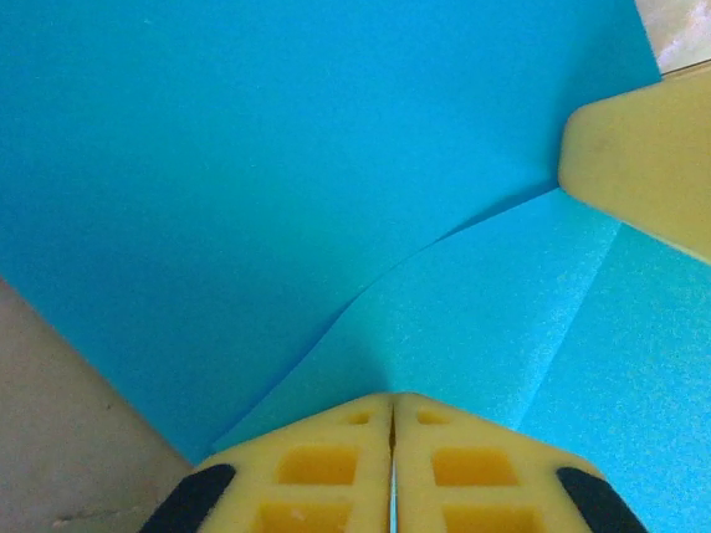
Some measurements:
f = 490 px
the blue sheet at 259,136 from gripper fingertips:
5.6 cm.
